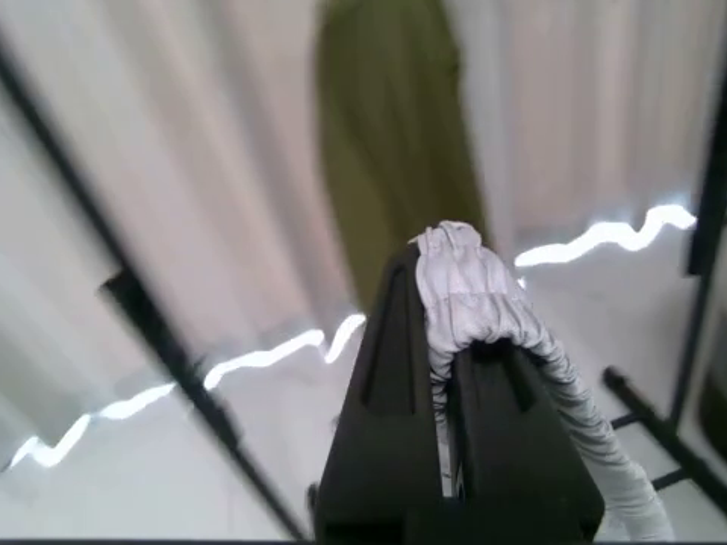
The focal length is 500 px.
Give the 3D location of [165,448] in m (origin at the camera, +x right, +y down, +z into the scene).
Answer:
(-0.497, 0.442, 1.246)

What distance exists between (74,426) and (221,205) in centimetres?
73.9

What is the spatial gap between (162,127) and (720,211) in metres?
1.01

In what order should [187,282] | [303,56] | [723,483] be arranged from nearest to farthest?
[723,483]
[303,56]
[187,282]

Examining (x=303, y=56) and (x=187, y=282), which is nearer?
(x=303, y=56)

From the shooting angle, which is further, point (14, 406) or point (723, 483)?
point (14, 406)

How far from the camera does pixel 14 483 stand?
125.2cm

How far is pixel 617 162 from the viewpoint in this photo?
141.1 centimetres

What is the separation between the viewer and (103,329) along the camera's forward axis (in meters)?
1.25

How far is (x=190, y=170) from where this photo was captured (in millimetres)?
1113

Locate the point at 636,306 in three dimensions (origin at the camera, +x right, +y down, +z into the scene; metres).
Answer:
(0.714, 0.091, 1.277)

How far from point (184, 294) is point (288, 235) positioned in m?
0.31

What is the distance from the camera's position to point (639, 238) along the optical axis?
1.48m

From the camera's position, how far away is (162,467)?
1206mm

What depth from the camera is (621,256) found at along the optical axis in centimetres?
143.6

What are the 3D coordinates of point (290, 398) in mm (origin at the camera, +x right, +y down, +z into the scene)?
(-195, 330, 1290)

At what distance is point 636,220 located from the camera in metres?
1.50

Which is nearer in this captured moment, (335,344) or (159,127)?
(159,127)

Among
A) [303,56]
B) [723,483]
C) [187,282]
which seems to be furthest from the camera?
[187,282]

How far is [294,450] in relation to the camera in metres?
1.17

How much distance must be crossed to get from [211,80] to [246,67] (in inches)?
3.01

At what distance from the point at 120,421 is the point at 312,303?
1.970 feet

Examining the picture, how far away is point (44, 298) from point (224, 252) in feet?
1.38
